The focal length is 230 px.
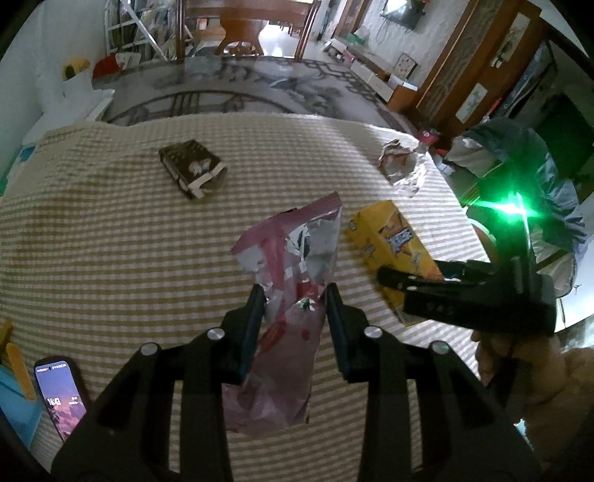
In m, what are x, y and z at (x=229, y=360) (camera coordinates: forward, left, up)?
(0.066, 0.022, -0.043)

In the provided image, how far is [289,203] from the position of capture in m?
0.251

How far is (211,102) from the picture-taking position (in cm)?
32.7

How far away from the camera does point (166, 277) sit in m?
0.181

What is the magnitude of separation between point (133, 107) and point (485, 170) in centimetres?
97.6

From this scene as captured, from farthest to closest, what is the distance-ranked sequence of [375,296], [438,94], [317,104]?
[438,94] → [317,104] → [375,296]

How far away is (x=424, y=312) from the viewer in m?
0.134

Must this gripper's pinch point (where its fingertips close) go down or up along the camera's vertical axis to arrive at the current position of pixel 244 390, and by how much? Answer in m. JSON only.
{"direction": "down", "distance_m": 0.041}

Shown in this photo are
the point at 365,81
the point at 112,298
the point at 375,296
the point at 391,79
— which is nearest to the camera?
the point at 112,298

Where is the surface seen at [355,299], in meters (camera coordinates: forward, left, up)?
(0.214, -0.059, -0.066)

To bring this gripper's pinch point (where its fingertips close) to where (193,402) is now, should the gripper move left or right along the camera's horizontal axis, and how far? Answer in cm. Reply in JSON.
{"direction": "left", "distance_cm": 2.7}

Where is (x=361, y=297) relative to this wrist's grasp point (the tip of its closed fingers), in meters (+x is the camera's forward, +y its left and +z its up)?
(0.086, -0.066, -0.030)

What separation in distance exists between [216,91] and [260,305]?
405mm

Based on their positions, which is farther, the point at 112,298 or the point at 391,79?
the point at 391,79

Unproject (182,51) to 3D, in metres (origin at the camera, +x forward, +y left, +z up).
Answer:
(0.435, 0.321, 0.515)

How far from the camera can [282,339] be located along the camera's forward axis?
0.328 ft

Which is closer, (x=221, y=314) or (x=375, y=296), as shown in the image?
(x=221, y=314)

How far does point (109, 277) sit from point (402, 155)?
1.247 ft

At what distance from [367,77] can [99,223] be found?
3069 mm

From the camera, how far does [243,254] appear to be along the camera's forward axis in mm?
128

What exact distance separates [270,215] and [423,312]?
0.565 ft

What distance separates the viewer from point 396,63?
2150mm

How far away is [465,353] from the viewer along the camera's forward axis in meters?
0.204

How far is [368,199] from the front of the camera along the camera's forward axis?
0.286 meters

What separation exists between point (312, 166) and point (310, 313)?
0.729 feet

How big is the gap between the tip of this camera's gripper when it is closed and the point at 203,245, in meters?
0.116

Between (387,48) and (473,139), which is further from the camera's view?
(387,48)
